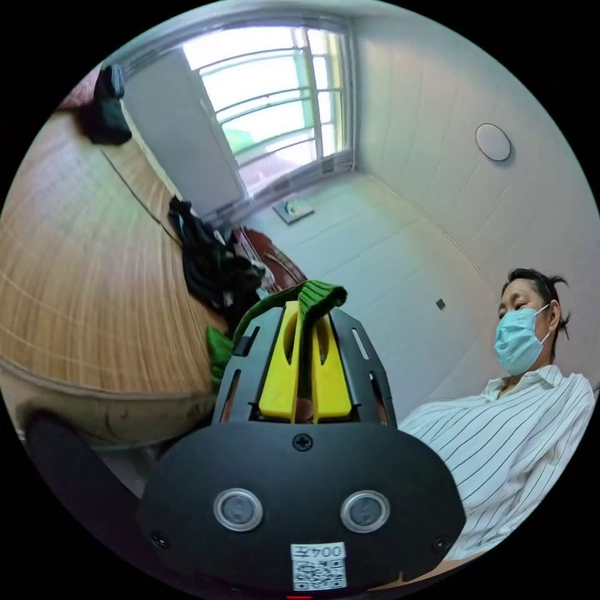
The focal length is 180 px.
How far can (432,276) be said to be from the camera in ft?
7.021

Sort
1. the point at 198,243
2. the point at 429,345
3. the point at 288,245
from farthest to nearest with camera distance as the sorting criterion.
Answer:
the point at 288,245, the point at 429,345, the point at 198,243

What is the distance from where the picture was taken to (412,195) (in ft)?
8.184

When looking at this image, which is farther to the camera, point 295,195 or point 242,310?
point 295,195

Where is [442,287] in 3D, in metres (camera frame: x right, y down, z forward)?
(2.011, -0.273, 2.061)

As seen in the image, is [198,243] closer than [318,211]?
Yes

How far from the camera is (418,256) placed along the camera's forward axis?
2277mm

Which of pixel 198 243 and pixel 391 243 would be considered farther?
pixel 391 243

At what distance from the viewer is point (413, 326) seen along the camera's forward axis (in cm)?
196.3

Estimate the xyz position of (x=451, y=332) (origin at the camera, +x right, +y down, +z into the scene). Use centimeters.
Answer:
(197.7, 34.0, 183.8)

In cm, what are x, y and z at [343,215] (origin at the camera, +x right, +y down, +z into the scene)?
(67.4, -154.4, 270.3)

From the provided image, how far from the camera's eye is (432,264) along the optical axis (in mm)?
2199

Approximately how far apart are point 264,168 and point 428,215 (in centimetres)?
307.3

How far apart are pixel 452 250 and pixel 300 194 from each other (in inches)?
116.86

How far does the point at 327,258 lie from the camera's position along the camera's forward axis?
8.065 feet

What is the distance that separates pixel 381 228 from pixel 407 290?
113.1 cm

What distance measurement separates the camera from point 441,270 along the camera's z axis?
7.047 ft

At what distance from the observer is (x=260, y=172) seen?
8.362ft

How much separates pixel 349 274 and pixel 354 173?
2.622 metres

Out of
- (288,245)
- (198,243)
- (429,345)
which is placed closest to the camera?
(198,243)

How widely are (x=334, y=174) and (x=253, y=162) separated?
173.8 centimetres

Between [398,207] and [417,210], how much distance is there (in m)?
0.382

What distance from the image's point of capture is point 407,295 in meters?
2.111
